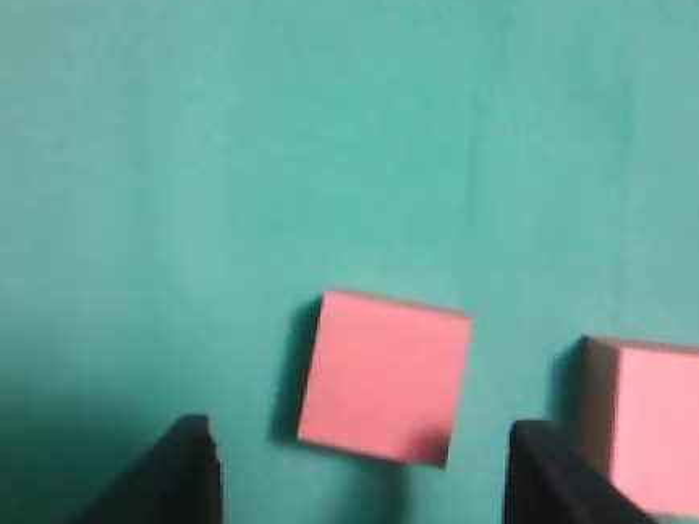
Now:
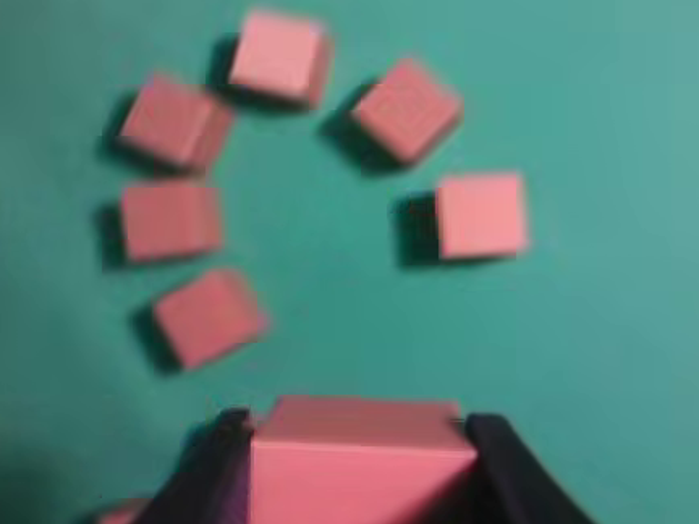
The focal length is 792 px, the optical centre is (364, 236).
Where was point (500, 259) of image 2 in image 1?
out of view
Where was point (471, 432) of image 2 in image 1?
on the gripper
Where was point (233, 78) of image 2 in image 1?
out of view
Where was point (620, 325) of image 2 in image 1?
out of view
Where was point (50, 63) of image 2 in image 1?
out of view
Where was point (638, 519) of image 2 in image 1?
out of view
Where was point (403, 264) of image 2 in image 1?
out of view
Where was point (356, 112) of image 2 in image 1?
out of view
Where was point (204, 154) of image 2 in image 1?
out of view
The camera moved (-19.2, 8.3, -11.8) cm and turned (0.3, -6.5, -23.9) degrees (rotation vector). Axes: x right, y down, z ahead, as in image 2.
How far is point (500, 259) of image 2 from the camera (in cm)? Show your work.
Same point in image 1: out of view, so can't triangulate
Depth by eye ≈ 32.4 cm
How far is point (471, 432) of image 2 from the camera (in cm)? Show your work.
Same point in image 1: it moves with the camera, so can't triangulate
Depth by eye ≈ 11.1 cm
